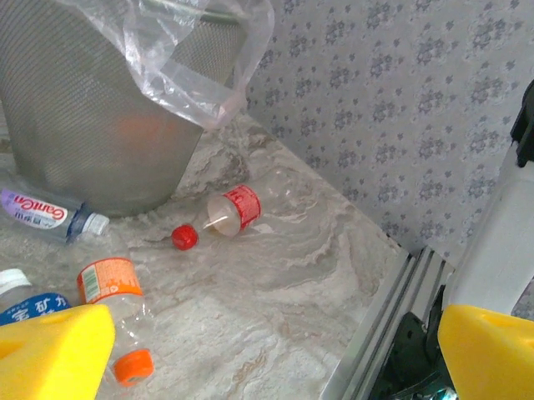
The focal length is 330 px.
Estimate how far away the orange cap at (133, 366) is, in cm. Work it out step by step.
Real span ≈ 2.6 cm
Edges: (127, 354), (140, 380)
Span in pixels = √((140 − 127)² + (380 − 354)²) = 29 px
Depth = focal length × real span ÷ span in pixels = 330 × 2.6 ÷ 29 = 29.6 cm
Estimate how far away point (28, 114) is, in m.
0.316
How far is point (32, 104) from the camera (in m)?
0.306
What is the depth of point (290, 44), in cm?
70.7
